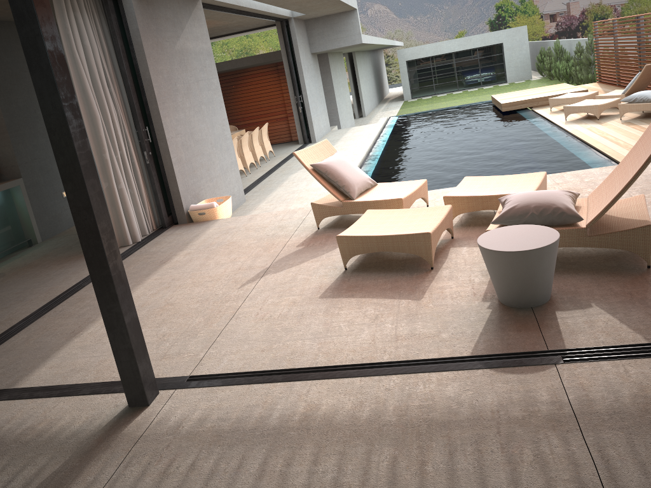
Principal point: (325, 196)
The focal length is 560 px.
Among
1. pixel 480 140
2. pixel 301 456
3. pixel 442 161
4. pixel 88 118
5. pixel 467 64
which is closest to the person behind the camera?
pixel 301 456

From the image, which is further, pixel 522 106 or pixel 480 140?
pixel 522 106

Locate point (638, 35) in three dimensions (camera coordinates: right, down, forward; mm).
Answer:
(7133, -3684, 12800)

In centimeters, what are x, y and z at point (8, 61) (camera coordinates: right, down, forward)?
(-422, -180, 748)

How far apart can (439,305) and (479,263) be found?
28.0 inches

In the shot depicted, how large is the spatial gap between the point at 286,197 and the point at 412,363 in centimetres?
627

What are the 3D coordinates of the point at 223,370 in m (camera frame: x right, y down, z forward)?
(-0.60, 1.01, 3.28)

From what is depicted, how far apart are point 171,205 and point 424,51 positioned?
25.6m

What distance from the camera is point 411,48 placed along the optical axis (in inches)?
1200

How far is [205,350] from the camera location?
3579 mm

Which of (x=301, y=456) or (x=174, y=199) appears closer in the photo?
(x=301, y=456)

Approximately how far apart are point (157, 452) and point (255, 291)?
187 cm

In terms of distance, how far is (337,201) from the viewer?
5.82 meters

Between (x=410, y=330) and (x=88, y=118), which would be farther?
(x=88, y=118)

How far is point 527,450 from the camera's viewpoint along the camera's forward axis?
7.16ft

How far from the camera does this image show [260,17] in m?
12.6

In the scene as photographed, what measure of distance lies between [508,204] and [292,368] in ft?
6.33

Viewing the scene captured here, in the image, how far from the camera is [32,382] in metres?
3.59

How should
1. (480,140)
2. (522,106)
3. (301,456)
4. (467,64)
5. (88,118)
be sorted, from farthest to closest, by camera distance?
(467,64) > (522,106) > (480,140) > (88,118) > (301,456)

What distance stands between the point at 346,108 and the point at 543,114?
9.30m

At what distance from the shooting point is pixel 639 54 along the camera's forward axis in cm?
1304

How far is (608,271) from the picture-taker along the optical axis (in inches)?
142

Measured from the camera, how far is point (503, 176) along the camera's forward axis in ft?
17.6
